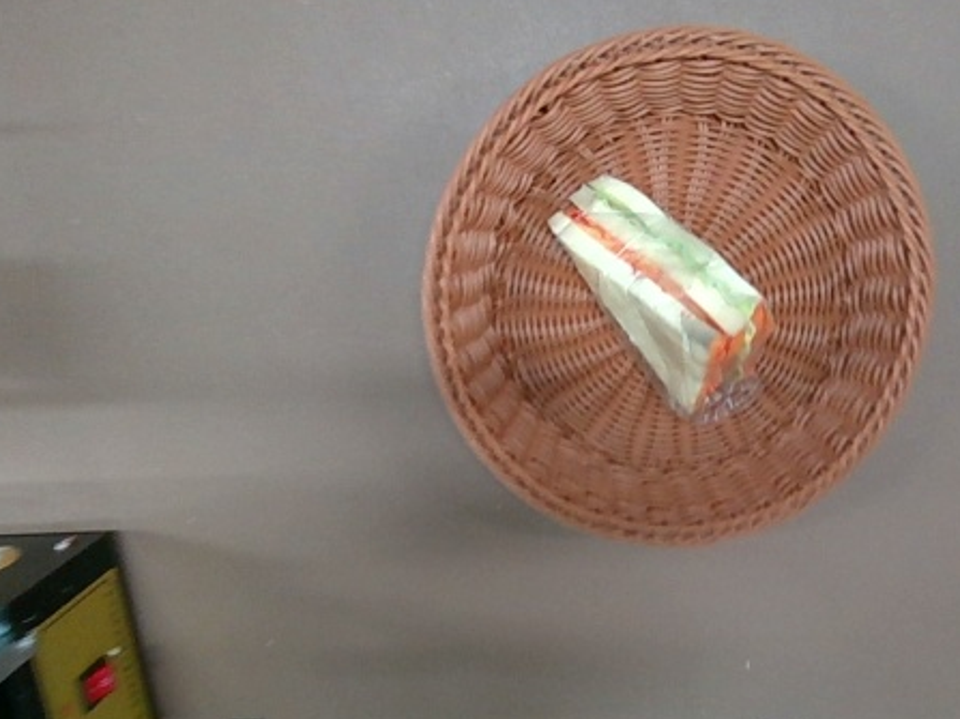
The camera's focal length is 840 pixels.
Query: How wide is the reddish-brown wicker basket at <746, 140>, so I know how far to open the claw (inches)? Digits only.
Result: 11.3
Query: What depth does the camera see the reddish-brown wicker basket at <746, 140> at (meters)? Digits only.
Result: 0.491
